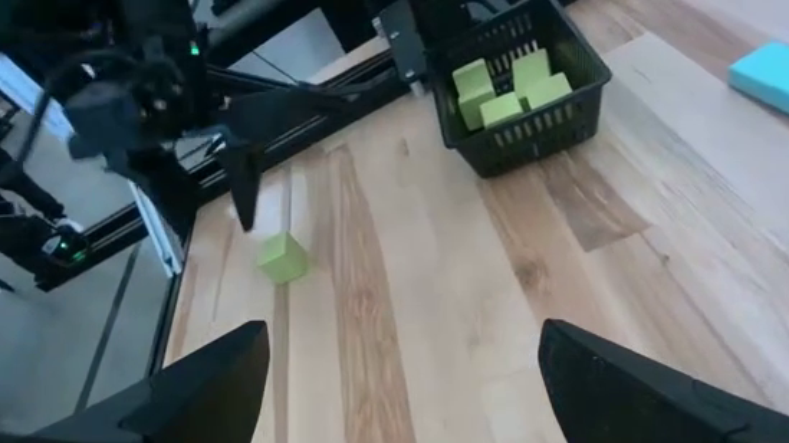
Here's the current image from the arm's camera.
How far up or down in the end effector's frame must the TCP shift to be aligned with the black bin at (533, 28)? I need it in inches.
up 4.2 inches
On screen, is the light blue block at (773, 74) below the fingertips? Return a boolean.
false
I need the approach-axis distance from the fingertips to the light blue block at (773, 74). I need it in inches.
8.1 inches
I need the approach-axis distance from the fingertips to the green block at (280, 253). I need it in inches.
10.8 inches
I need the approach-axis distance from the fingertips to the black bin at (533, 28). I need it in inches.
14.0 inches
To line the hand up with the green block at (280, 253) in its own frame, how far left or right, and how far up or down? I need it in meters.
left 0.081 meters, down 0.074 meters
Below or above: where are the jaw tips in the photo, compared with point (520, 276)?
below
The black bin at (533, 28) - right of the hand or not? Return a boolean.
true
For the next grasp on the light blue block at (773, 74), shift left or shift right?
right
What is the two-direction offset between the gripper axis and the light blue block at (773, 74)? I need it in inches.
right 9.3 inches, up 2.6 inches
